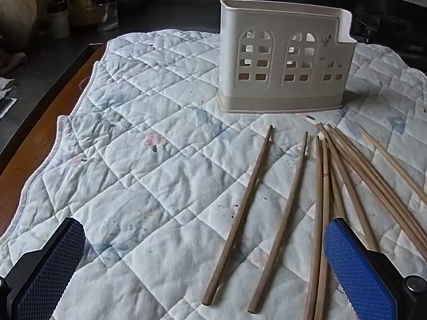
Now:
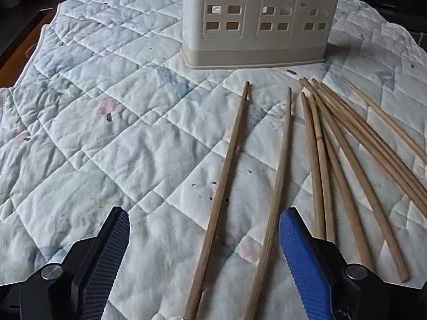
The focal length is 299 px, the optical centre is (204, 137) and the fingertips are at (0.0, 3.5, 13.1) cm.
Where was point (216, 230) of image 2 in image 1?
[234, 241]
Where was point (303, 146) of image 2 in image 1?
[312, 181]
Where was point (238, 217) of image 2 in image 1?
[252, 232]
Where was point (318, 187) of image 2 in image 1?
[319, 213]
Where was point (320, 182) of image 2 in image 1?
[321, 210]
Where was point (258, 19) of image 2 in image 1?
[283, 71]
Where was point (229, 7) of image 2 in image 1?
[258, 61]
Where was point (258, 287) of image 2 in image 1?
[262, 285]
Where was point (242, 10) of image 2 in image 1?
[269, 64]
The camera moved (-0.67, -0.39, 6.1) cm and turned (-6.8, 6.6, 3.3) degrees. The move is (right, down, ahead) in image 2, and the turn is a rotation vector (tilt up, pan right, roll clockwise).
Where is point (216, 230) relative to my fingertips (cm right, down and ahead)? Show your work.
Same point in image 1: (234, 241)
Lens distortion: too large to triangulate
Depth ~ 19.0 cm
Right of the camera ~ 0.7 cm
Down from the camera ~ 6.1 cm
Offset = (right, down, depth) - fingertips = (0.7, 6.1, 19.0) - (0.0, 3.5, 13.1) = (0.7, 2.6, 5.9) cm
Between the fingers? no
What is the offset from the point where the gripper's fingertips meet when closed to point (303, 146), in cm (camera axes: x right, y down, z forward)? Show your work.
Same point in image 1: (312, 181)
Lens distortion: too large to triangulate
Depth ~ 25.1 cm
Right of the camera ~ 8.6 cm
Down from the camera ~ 0.8 cm
Offset = (right, down, depth) - fingertips = (8.6, 0.8, 25.1) - (0.0, 3.5, 13.1) = (8.6, -2.7, 12.0) cm
Between the fingers? no
